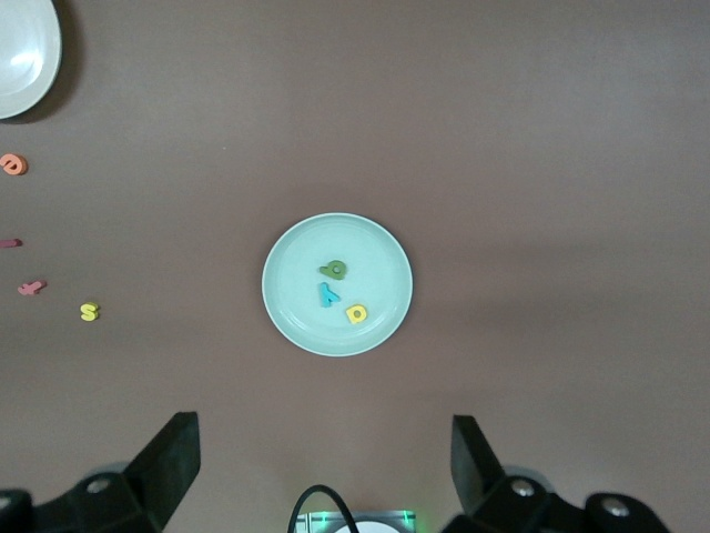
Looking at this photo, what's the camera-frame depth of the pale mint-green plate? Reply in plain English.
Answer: Close to 59.8 centimeters.
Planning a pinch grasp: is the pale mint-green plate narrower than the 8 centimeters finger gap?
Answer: No.
